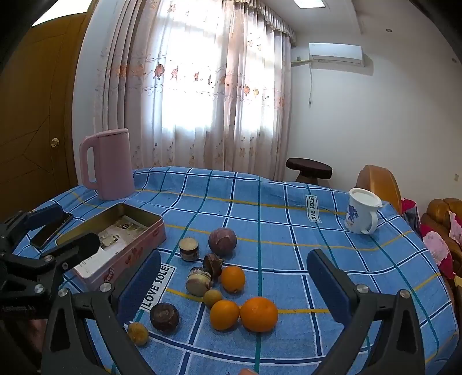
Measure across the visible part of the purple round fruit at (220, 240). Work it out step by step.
Real size ≈ 4.8 cm
Endpoints: (209, 235), (235, 247)
Size in the image = √((235 - 209)² + (247 - 235)²) = 29 px
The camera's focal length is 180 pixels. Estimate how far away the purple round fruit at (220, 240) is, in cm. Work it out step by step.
Depth = focal length · real size / size in the image = 180 · 4.8 / 29 = 29.8 cm
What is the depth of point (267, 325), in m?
0.163
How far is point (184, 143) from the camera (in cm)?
133.0
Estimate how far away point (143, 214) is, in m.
0.346
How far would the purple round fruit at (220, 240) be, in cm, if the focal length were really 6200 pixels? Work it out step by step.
Depth = focal length · real size / size in the image = 6200 · 4.8 / 29 = 1026.2 cm
